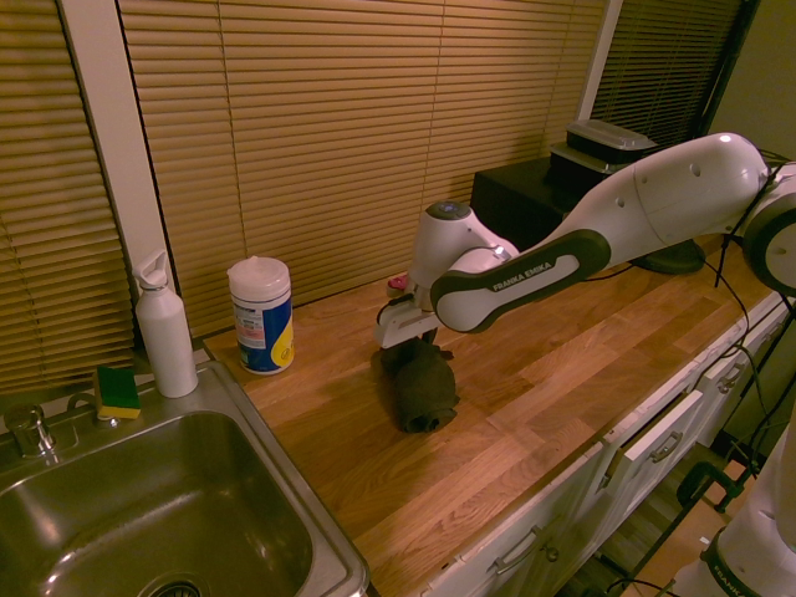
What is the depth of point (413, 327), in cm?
86.9
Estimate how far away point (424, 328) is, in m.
0.893
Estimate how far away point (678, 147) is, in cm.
55.7
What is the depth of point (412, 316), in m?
0.845
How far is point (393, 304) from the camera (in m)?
0.818
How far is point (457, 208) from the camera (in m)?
0.757
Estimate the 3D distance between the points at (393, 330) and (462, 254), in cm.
17.6
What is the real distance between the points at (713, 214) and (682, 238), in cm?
4.3
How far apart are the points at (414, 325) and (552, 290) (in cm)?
29.6
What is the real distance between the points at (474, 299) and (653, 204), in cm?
23.9
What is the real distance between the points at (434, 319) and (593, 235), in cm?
36.6
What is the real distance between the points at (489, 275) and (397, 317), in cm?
21.6
